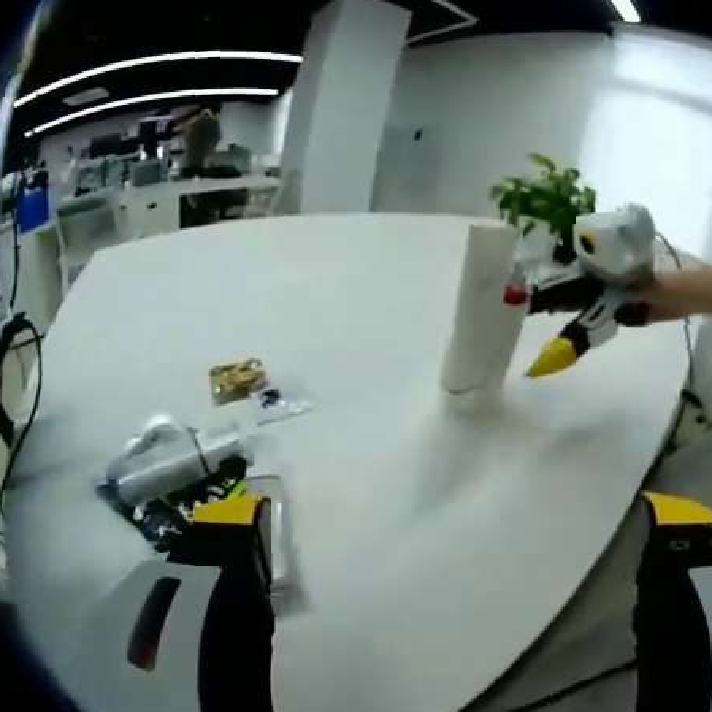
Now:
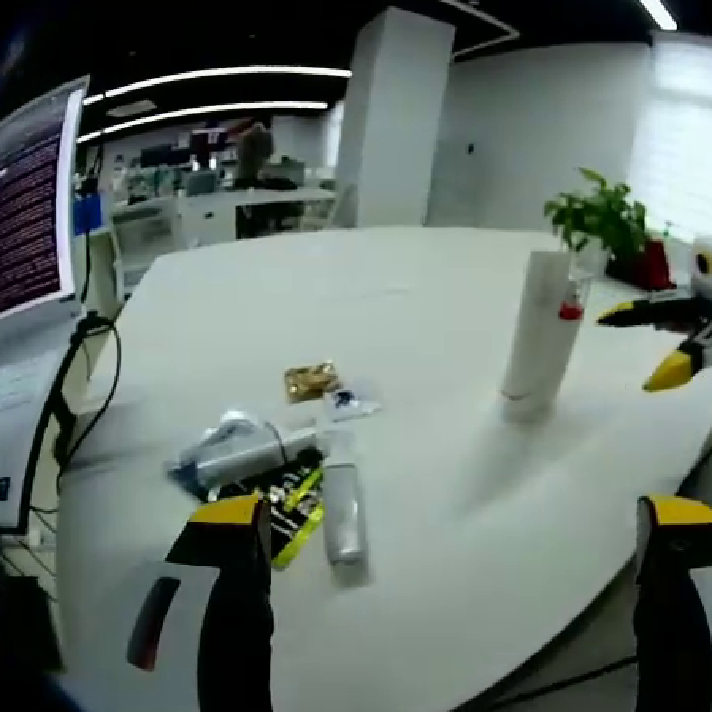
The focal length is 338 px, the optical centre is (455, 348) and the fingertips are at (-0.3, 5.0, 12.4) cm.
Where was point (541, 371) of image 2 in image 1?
[485, 362]
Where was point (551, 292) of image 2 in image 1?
[491, 272]
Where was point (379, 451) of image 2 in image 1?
[309, 456]
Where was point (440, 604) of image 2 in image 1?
[387, 630]
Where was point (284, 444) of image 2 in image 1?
[205, 454]
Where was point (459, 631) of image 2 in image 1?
[412, 659]
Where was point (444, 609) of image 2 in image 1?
[393, 635]
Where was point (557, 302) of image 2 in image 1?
[500, 284]
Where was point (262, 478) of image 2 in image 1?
[186, 492]
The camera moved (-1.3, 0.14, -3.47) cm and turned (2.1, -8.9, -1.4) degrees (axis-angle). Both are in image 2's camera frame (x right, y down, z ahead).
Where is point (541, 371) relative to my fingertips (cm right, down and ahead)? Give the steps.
Same point in image 1: (485, 362)
Lens distortion: small
With the camera's turn undone = (485, 362) rotated by (-2.1, 8.9, 1.4) degrees = (539, 376)
Shift in y = 376 − 371 = 5 px, too small to triangulate
Estimated depth ≈ 35.2 cm
Right of the camera ≈ 9.2 cm
Down from the camera ≈ 2.5 cm
Offset = (right, down, depth) − fingertips = (9.2, 2.5, 35.2) − (-0.3, 5.0, 12.4) = (9.5, -2.5, 22.8) cm
Between the fingers? no
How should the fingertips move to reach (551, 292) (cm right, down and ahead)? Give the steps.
Same point in image 1: (491, 272)
Lens distortion: small
With the camera's turn undone = (491, 272) rotated by (-2.1, 8.9, 1.4) degrees = (547, 284)
Shift in y = 284 − 292 = -8 px, too small to triangulate
Estimated depth ≈ 30.6 cm
Right of the camera ≈ 9.0 cm
Down from the camera ≈ -5.3 cm
Offset = (right, down, depth) − fingertips = (9.0, -5.3, 30.6) − (-0.3, 5.0, 12.4) = (9.3, -10.3, 18.2) cm
Between the fingers? no
